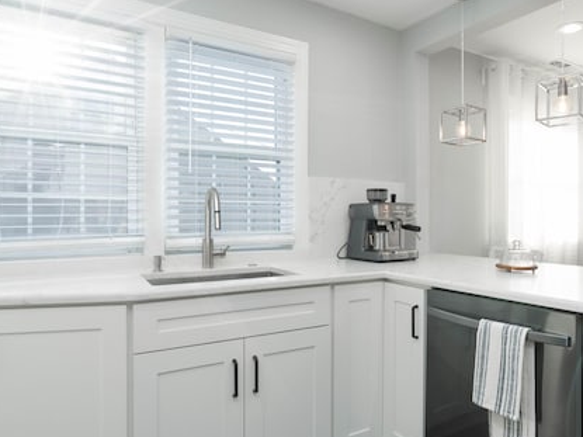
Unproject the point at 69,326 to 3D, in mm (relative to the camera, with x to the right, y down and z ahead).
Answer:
(-707, 351, 1513)

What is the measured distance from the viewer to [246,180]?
245cm

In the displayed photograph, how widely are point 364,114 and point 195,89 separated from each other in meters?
1.09

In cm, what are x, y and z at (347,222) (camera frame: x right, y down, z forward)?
(37, 3, 271)

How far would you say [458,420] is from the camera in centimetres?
159

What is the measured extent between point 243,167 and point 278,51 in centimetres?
71

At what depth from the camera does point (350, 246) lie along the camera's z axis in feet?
8.53

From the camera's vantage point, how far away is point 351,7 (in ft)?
8.74

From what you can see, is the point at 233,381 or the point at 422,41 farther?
the point at 422,41

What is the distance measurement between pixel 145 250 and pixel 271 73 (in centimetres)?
119

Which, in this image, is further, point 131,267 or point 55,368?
point 131,267

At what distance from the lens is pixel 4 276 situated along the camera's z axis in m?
1.91

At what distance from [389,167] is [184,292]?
70.4 inches

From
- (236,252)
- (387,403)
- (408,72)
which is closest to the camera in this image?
(387,403)

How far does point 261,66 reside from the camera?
249cm

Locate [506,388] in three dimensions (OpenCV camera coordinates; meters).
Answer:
(0.71, 0.56, 1.33)

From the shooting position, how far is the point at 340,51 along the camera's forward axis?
2.72 metres

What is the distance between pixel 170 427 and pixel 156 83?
1549mm

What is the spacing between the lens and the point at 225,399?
1.70 metres

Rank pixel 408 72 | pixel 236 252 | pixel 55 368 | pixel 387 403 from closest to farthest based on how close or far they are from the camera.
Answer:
1. pixel 55 368
2. pixel 387 403
3. pixel 236 252
4. pixel 408 72

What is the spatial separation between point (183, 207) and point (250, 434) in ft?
3.72

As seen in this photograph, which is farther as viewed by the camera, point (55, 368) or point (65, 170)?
point (65, 170)

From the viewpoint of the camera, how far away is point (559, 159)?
3690 millimetres
